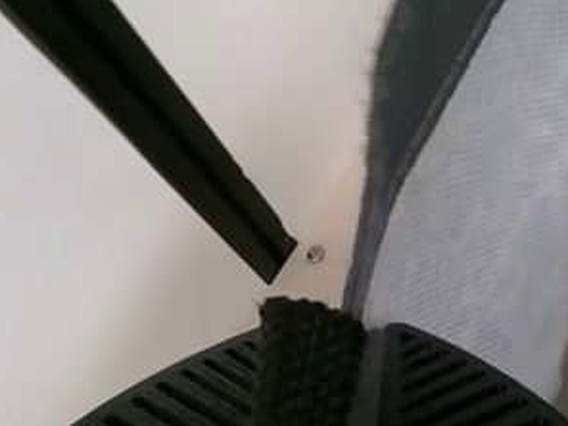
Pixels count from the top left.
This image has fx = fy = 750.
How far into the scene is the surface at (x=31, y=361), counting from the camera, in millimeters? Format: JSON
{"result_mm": 425}

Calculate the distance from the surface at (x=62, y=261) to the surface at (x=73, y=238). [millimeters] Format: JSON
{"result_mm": 14}

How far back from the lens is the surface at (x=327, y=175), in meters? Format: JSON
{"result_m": 0.572}

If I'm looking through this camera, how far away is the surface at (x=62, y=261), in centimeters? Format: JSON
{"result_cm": 41.8}

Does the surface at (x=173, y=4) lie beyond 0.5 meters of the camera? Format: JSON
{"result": false}

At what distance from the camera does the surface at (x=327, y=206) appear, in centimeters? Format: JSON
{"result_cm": 57.7}

